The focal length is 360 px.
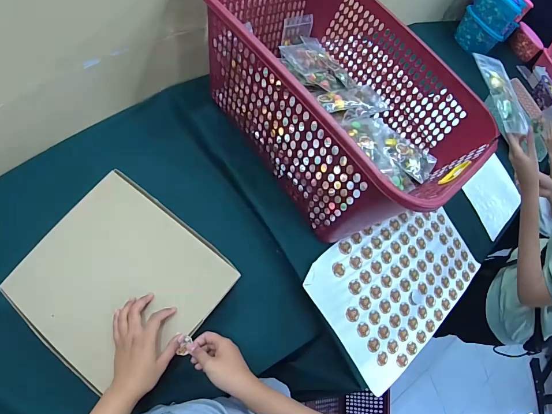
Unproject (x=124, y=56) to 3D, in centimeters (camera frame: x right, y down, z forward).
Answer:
(-29.3, -32.4, 64.2)

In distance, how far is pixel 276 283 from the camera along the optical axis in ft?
2.228

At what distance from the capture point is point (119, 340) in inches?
18.44

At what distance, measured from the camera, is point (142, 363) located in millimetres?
453

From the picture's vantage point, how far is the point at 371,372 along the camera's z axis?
0.651 metres

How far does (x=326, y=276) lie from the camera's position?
703mm

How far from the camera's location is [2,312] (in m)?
0.512

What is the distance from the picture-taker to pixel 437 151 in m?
0.769

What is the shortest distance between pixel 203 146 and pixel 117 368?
489mm

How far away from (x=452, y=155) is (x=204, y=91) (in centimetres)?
60.5

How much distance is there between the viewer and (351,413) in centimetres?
132.1

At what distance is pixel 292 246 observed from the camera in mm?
716

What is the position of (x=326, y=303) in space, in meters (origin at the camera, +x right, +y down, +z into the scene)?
(0.105, 0.186, 0.680)

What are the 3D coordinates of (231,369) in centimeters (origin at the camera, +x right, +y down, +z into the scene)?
(-5.3, 22.7, 45.9)

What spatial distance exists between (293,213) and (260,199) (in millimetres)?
74
